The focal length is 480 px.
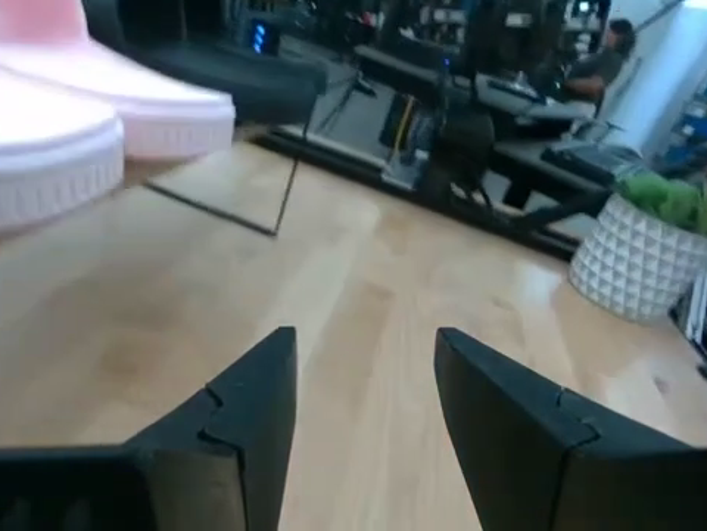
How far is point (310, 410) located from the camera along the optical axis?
317mm

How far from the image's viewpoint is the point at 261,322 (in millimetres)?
380

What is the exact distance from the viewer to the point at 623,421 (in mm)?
67

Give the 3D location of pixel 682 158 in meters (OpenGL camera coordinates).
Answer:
(0.438, 0.142, -0.654)

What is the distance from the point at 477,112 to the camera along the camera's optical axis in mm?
710

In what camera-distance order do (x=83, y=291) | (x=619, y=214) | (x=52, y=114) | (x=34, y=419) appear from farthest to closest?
(x=619, y=214), (x=83, y=291), (x=34, y=419), (x=52, y=114)

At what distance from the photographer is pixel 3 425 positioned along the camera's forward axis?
0.238 m

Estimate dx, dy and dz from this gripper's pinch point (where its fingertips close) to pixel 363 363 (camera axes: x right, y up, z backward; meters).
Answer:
(0.002, -0.057, -0.268)

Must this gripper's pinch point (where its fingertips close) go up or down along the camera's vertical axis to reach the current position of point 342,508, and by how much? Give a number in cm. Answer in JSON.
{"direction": "down", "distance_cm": 11.6}

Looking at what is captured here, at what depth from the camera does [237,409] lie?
6.7cm

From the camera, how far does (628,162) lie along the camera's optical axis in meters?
1.127

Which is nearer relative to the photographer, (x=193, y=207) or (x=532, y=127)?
(x=193, y=207)

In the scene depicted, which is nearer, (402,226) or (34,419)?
(34,419)

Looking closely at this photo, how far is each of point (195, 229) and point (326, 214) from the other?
7.12 inches

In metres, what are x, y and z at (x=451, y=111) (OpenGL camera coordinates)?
(0.140, 0.223, -0.699)

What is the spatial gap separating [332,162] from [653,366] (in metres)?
0.497

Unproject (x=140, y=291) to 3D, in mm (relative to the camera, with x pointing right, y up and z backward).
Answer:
(-167, -20, -364)

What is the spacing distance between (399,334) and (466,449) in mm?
340

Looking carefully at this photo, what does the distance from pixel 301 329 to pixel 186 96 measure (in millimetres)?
225

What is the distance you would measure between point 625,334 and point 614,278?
7.6 centimetres

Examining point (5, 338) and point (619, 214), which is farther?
point (619, 214)

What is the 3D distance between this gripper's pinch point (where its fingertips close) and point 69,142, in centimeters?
11.1

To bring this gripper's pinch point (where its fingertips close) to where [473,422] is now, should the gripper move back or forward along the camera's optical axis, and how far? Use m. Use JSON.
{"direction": "back", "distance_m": 0.023}

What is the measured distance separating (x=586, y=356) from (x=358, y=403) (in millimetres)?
287

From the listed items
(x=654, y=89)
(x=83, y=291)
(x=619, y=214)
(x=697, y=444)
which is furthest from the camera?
(x=654, y=89)

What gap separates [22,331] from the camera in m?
0.294

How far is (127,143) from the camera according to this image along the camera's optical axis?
184 millimetres
